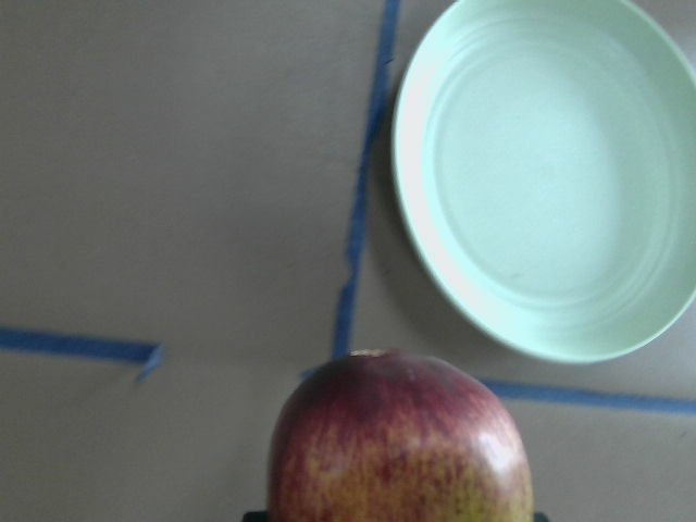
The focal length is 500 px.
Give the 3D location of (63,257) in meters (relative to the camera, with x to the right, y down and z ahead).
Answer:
(-0.136, -0.001, 0.238)

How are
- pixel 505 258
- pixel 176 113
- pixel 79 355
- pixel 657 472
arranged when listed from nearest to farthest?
1. pixel 79 355
2. pixel 176 113
3. pixel 505 258
4. pixel 657 472

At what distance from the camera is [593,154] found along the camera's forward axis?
0.319m

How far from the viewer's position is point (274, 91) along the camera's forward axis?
0.274 metres

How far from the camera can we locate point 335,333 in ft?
0.890

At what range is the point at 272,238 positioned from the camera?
0.875 ft

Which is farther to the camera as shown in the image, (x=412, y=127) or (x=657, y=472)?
(x=657, y=472)

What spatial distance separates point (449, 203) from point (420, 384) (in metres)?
0.165

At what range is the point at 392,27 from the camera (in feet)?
0.972

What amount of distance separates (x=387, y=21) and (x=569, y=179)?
14.7 centimetres

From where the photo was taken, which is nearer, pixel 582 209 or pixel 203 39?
pixel 203 39

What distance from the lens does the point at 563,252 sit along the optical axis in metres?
0.308

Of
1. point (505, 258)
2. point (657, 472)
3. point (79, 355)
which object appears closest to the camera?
point (79, 355)

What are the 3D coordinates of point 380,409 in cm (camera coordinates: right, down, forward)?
(0.8, 3.9, 13.0)

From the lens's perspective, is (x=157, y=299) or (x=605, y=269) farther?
(x=605, y=269)

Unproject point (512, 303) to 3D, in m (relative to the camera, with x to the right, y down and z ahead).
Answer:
(0.095, 0.026, 0.291)

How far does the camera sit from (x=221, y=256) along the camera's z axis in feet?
0.849

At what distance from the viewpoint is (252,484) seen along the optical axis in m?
0.253

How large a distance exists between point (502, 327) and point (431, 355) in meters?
0.043

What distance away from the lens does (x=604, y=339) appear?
0.291 meters

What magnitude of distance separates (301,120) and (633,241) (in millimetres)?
221

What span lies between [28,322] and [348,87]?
20.2 cm

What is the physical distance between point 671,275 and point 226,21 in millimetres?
302
